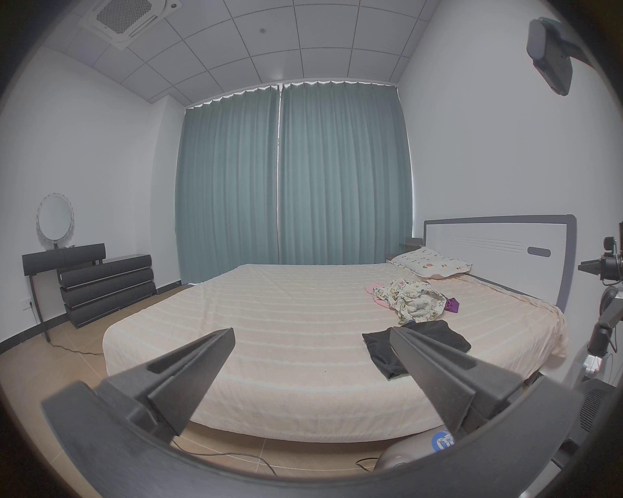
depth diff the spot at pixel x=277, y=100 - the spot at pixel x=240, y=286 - 0.79 m.
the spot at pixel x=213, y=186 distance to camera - 2.01 m.
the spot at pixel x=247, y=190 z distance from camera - 2.00 m.
